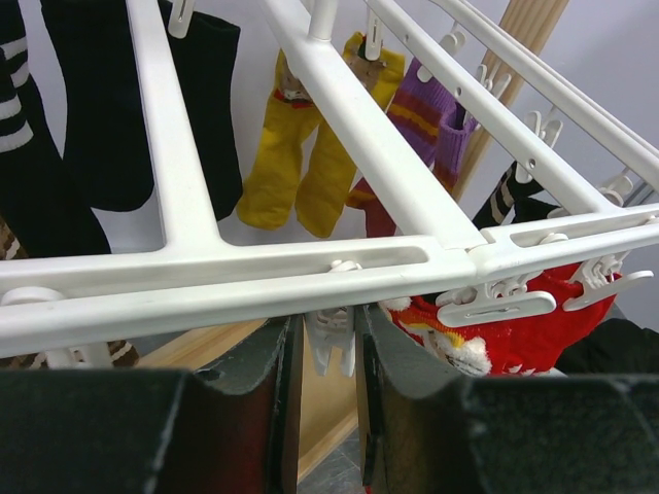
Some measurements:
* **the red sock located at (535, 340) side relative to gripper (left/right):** Right
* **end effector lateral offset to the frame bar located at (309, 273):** Left by 0.6 centimeters
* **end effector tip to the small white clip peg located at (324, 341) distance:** 2.2 centimeters
